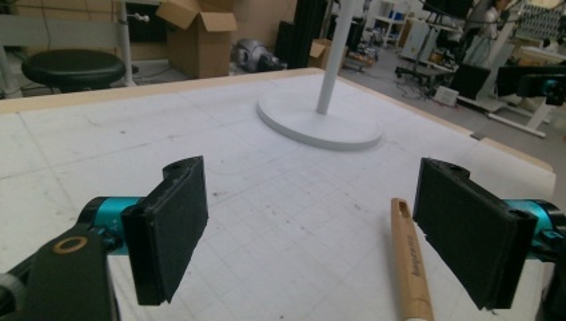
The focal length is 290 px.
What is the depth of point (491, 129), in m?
2.780
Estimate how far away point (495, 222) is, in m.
0.066
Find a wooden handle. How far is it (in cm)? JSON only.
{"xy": [415, 297], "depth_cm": 20.2}
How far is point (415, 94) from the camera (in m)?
3.263
